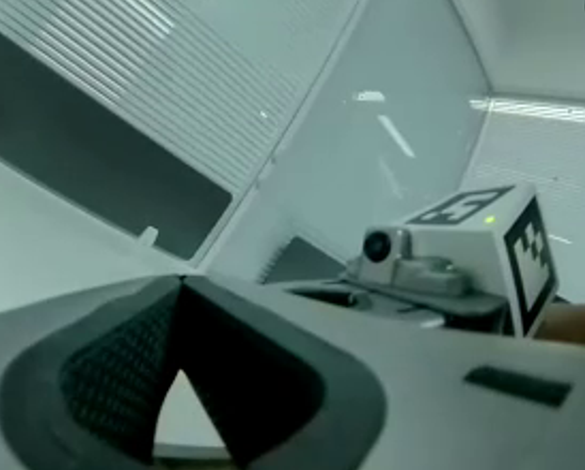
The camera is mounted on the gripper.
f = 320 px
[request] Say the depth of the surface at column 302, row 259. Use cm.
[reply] Somewhere near 120.6 centimeters.
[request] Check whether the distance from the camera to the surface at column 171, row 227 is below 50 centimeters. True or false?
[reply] False.
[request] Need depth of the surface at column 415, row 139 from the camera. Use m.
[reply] It's roughly 1.455 meters from the lens.
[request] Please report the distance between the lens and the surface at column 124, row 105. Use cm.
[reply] It's 64.8 centimeters away.
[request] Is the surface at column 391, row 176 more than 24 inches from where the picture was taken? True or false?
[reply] True.
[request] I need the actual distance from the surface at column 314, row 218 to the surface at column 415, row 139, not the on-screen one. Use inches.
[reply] Roughly 25.1 inches.
